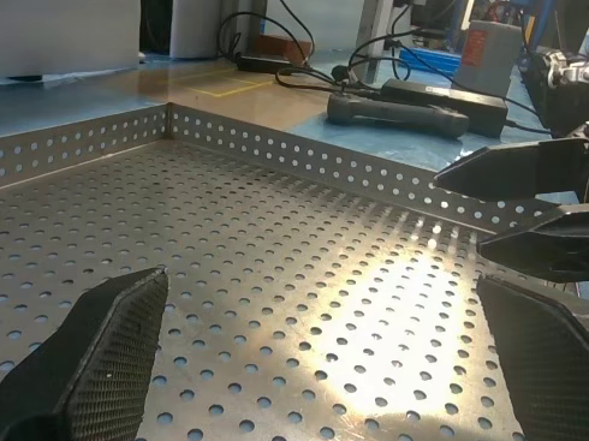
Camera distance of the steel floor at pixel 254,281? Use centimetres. around 28.6 centimetres
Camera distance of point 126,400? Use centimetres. around 7.8 centimetres
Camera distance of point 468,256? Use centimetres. around 35.7 centimetres
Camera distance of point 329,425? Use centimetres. around 19.4 centimetres
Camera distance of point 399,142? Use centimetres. around 64.1 centimetres
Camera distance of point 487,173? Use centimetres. around 23.7 centimetres
